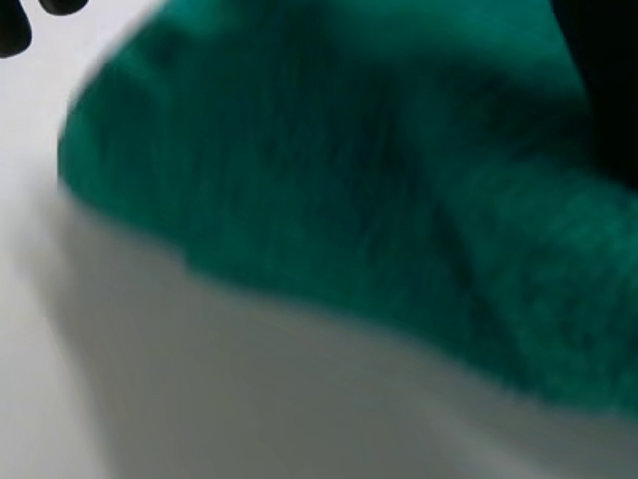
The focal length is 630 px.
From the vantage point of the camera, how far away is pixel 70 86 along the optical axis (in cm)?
26.8

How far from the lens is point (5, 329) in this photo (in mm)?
173

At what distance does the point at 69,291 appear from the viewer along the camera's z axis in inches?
7.07

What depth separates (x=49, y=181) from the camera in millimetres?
220

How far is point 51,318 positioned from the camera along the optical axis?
174mm
